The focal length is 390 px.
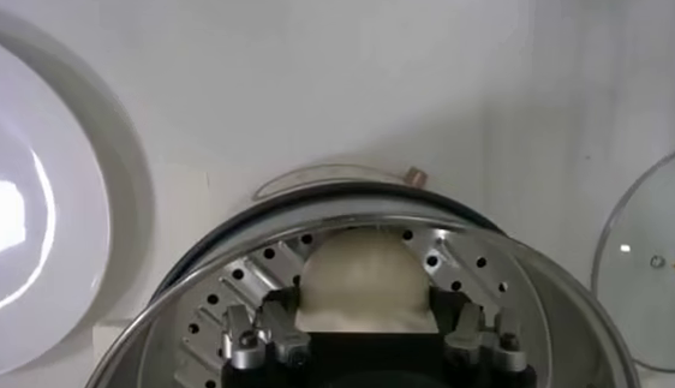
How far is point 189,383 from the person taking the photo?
0.834 feet

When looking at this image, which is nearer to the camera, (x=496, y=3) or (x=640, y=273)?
(x=496, y=3)

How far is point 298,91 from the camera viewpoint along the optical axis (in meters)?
0.37

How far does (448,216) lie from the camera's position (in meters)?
0.18

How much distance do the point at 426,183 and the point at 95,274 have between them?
1.060ft

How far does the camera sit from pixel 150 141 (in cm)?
36.2

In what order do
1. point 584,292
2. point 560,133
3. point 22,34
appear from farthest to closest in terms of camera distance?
1. point 560,133
2. point 22,34
3. point 584,292

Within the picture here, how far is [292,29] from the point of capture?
35.7cm

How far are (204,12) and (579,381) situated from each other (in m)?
0.40

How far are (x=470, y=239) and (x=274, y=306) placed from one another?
13.5 centimetres

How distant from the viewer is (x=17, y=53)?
0.34m

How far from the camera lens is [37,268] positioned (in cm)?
36.5

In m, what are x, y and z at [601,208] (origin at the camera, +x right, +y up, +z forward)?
(0.294, -0.016, 0.428)

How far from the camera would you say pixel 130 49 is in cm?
34.6

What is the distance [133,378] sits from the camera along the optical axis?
23.9 cm

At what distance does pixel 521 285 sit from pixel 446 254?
0.06 metres

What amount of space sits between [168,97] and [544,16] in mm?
364

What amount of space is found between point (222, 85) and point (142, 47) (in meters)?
0.07

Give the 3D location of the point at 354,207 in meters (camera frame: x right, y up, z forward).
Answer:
(0.008, -0.006, 0.185)

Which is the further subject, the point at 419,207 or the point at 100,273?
the point at 100,273

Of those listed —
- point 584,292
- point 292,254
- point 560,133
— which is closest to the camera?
point 584,292

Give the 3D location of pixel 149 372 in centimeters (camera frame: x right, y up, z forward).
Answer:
(-11.8, -11.2, 24.6)

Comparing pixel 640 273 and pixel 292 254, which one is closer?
pixel 292 254
